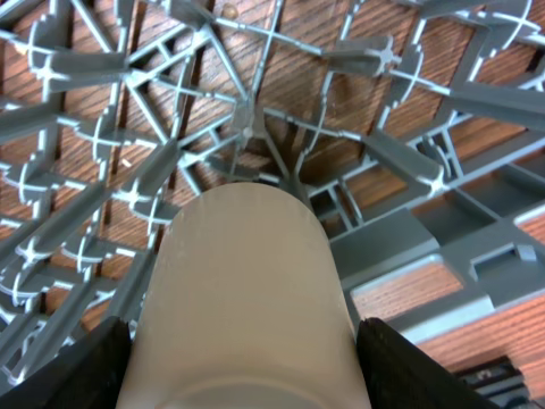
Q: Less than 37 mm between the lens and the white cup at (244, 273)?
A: No
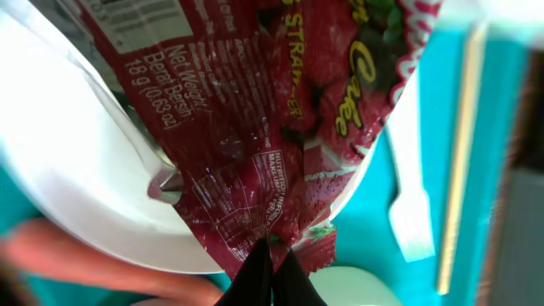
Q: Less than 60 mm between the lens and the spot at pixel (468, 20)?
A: No
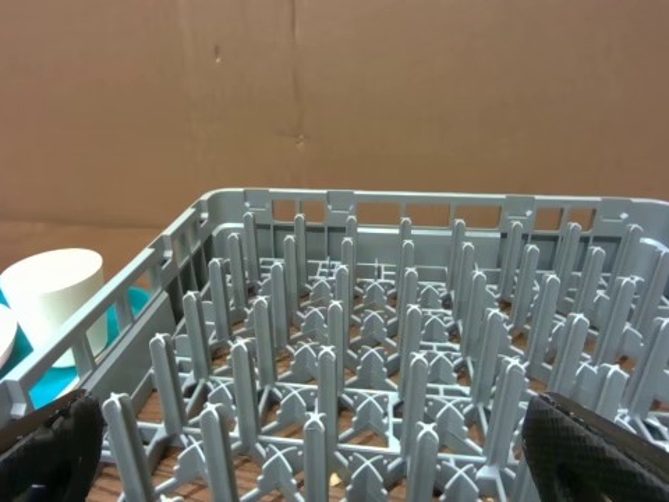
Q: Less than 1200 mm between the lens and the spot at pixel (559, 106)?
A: Yes
